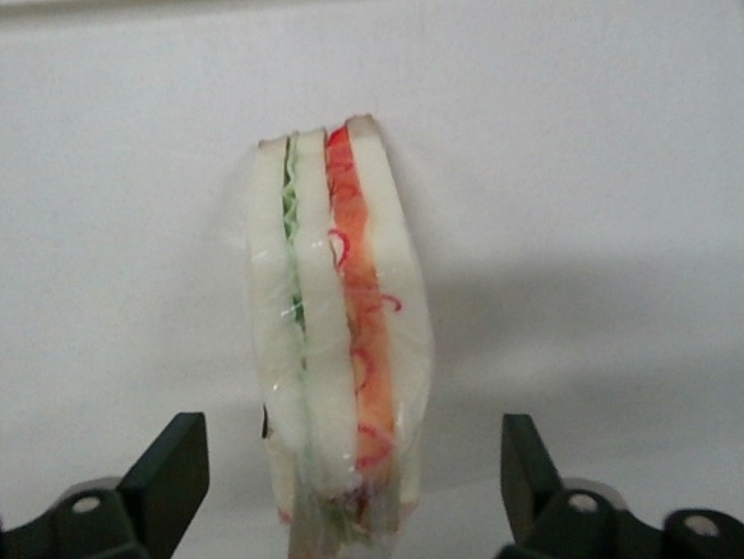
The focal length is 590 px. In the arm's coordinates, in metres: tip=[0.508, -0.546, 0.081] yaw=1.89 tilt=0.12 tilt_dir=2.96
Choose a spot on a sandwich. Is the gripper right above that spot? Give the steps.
Sandwich: pixel (339, 341)
Going straight down, the gripper lands at: (358, 430)
Gap right in the picture ≈ -0.005 m
Gap up in the picture ≈ 0.026 m
Picture right, in the arm's axes = (cos(yaw), sin(yaw)) = (cos(1.89), sin(1.89)) = (-0.314, 0.949)
Picture up, in the arm's axes = (-sin(yaw), cos(yaw)) = (-0.949, -0.314)
Move = gap right × picture right + gap up × picture up = -0.005 × (-0.314, 0.949) + 0.026 × (-0.949, -0.314) = (-0.023, -0.013) m
Target = tip + move = (0.508, -0.546) + (-0.023, -0.013) = (0.485, -0.559) m
Length of the move = √((-0.023)² + (-0.013)²) = 0.026 m
Lined up (within 0.02 m)? 0.026 ≥ 0.02, so no
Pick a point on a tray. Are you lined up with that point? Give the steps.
Tray: pixel (626, 173)
Going straight down, the gripper lands at: (358, 430)
Gap right in the picture ≈ 0.109 m
Gap up in the picture ≈ 0.074 m
Picture right, in the arm's axes = (cos(yaw), sin(yaw)) = (cos(1.89), sin(1.89)) = (-0.314, 0.949)
Picture up, in the arm's axes = (-sin(yaw), cos(yaw)) = (-0.949, -0.314)
Move = gap right × picture right + gap up × picture up = 0.109 × (-0.314, 0.949) + 0.074 × (-0.949, -0.314) = (-0.104, 0.080) m
Target = tip + move = (0.508, -0.546) + (-0.104, 0.080) = (0.404, -0.466) m
Length of the move = √((-0.104)² + 0.080²) = 0.131 m
Lined up (within 0.02 m)? 0.131 ≥ 0.02, so no
